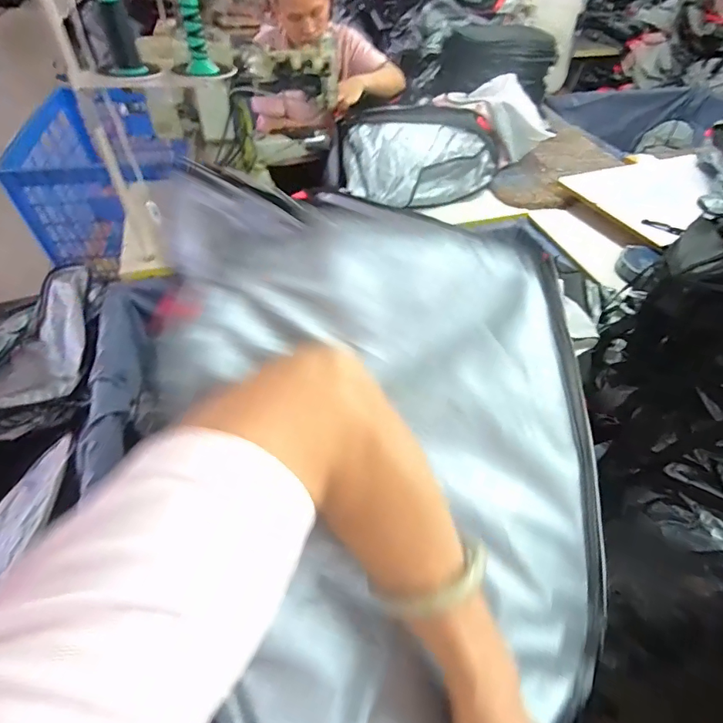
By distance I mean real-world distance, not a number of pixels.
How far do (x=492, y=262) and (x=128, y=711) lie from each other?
0.290m

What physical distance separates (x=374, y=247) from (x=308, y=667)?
0.253 m

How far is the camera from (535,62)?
1.537 meters

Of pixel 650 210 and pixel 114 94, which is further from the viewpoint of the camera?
pixel 650 210

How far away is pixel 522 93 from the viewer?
1339 millimetres

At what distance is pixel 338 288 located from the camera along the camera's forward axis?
282mm

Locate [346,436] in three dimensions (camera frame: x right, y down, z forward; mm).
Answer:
(-7, 36, 214)

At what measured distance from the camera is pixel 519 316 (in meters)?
0.311

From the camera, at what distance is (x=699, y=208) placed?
47.46 inches

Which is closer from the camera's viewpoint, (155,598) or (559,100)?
(155,598)

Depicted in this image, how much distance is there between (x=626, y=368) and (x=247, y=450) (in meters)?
0.825

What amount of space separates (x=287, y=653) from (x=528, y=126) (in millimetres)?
1527

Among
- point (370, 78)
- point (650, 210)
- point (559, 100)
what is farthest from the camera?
point (559, 100)

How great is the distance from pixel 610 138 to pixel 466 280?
267.7 centimetres

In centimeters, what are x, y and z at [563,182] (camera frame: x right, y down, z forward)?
(65.8, -58.4, 135.0)

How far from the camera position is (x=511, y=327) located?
310 mm

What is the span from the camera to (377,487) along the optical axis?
21.9 cm

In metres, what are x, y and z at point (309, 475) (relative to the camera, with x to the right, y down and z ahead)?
(-0.023, 0.052, 0.204)

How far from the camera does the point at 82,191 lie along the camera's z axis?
1507 millimetres

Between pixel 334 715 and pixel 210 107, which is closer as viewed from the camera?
pixel 334 715

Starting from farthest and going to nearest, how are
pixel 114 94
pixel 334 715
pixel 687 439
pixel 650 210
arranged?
pixel 650 210
pixel 114 94
pixel 687 439
pixel 334 715

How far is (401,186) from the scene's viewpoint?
122.5 cm

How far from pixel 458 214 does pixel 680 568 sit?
109.7 cm
